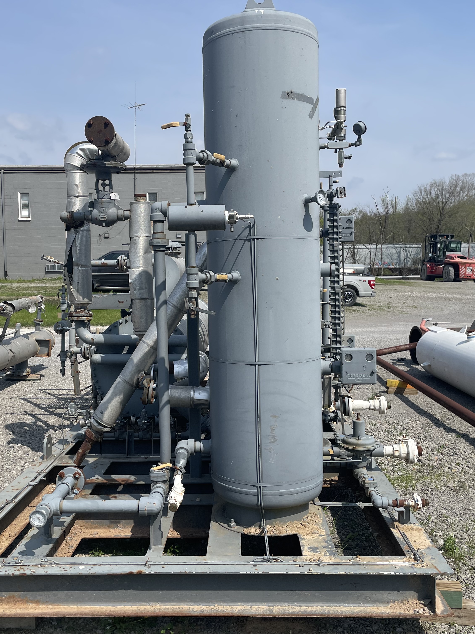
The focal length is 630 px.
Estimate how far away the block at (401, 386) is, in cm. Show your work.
Endpoints: (385, 387), (417, 390)
Actual size ~ 41.4 cm
Size in the image = sqrt((417 - 385)**2 + (390 - 387)**2) = 32 px
Distance = focal length * actual size / size in the image = 630 * 41.4 / 32 = 815.1 cm
